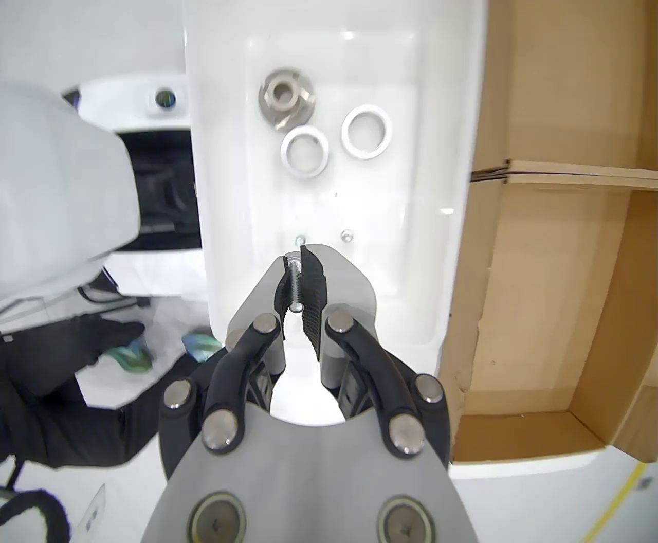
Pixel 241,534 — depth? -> The camera is 1.7 inches from pixel 241,534.
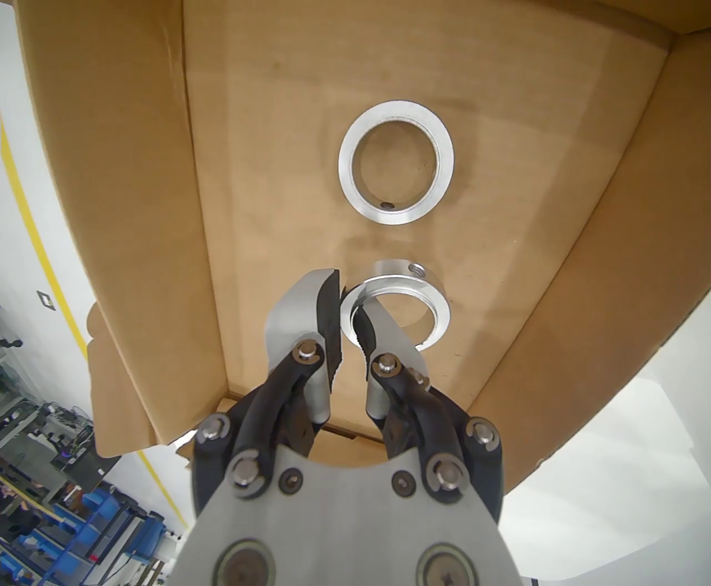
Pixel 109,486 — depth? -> The camera is 136.3 inches from pixel 109,486.
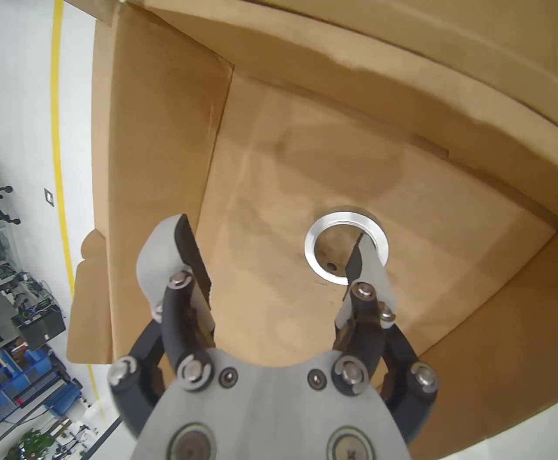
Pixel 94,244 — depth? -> The camera is 13.8 inches from pixel 94,244.
